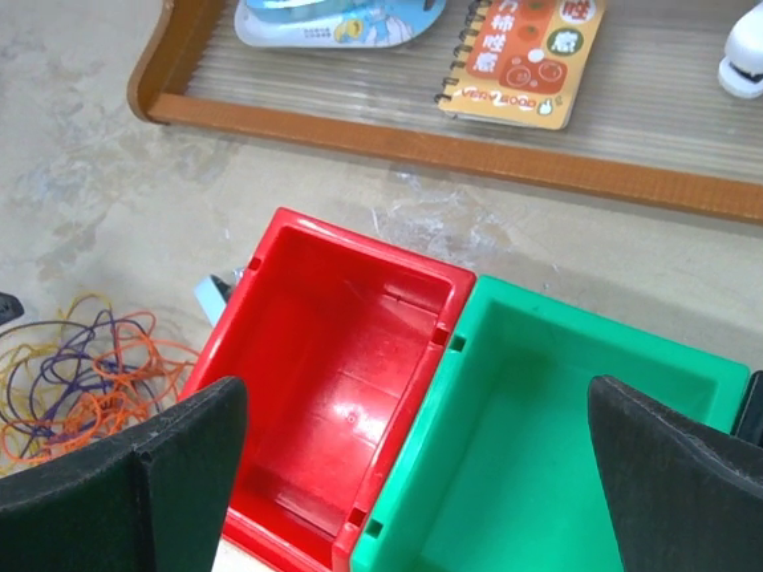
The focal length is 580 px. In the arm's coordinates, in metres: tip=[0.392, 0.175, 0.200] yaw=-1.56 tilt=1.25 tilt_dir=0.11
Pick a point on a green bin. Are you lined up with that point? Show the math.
Green bin: at (539, 425)
Where the gripper would land if lowered straight down: (512, 464)
Gap right in the image ≈ 0.016 m
Gap up in the image ≈ 0.021 m
Image right, in the arm's axes = (cos(yaw), sin(yaw)) = (cos(-1.56), sin(-1.56)) = (0.011, -1.000)
Image up, in the arm's axes = (-sin(yaw), cos(yaw)) = (1.000, 0.011)
Move = gap right × image right + gap up × image up = 0.016 × (0.011, -1.000) + 0.021 × (1.000, 0.011) = (0.021, -0.016) m
New position = tip + move = (0.392, 0.175) + (0.021, -0.016) = (0.413, 0.159) m
Length of the move = √(0.021² + (-0.016)²) = 0.026 m
Lined up (within 0.02 m)? 0.026 ≥ 0.02, so no
